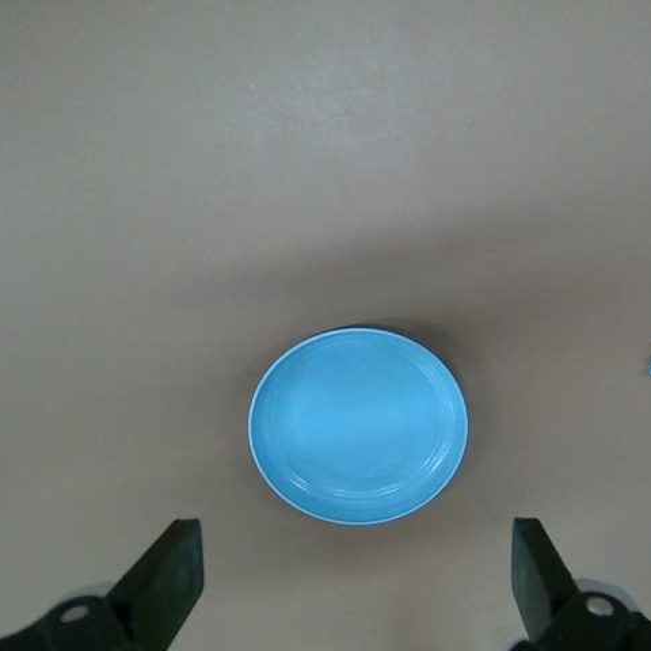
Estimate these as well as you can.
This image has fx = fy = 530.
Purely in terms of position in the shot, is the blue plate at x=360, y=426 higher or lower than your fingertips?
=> higher
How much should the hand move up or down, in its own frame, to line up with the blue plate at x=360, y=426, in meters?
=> 0.056 m down
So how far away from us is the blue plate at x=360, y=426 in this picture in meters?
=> 0.493 m
